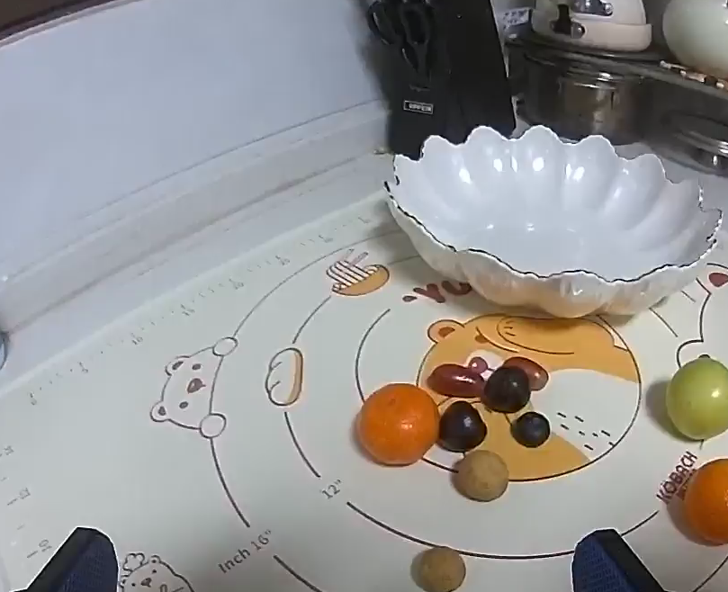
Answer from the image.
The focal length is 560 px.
Give me the depth of the surface at 434,222.
Its depth is about 0.489 m.
Give me the depth of the surface at 444,429.
Its depth is about 0.300 m.
Give me the depth of the surface at 121,406.
Its depth is about 0.357 m.
Give me the depth of the surface at 40,11.
Its depth is about 0.423 m.
Give me the depth of the surface at 85,345.
Its depth is about 0.417 m.
